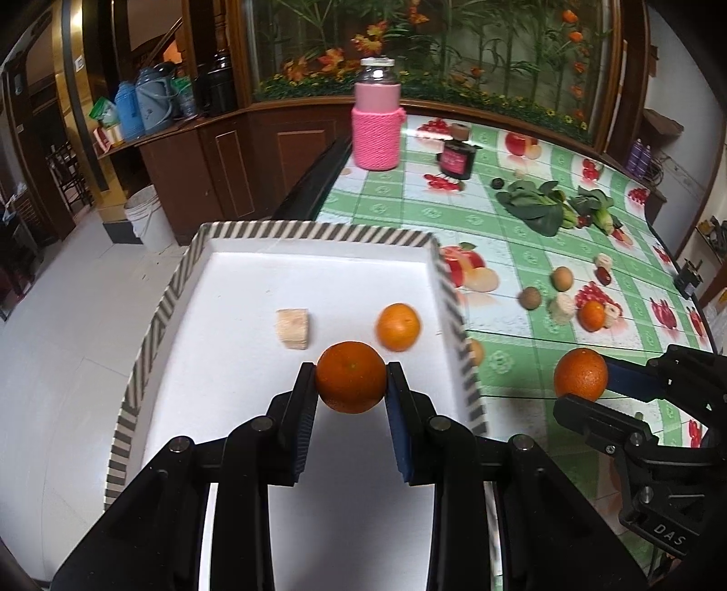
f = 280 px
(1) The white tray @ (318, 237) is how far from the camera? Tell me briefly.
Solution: Measured from the camera, the white tray @ (318, 237) is 25.2 cm away.
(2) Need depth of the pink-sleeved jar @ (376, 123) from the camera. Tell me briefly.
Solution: The range from the camera to the pink-sleeved jar @ (376, 123) is 35.1 cm.
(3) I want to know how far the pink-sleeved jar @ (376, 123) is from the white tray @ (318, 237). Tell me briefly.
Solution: The pink-sleeved jar @ (376, 123) and the white tray @ (318, 237) are 23.2 cm apart.
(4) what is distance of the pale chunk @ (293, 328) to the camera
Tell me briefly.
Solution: The estimated depth of the pale chunk @ (293, 328) from the camera is 18.7 cm.
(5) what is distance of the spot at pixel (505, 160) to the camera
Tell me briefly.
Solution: Along the camera's viewing axis, the spot at pixel (505, 160) is 46.1 cm out.
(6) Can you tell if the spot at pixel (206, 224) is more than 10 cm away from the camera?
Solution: yes
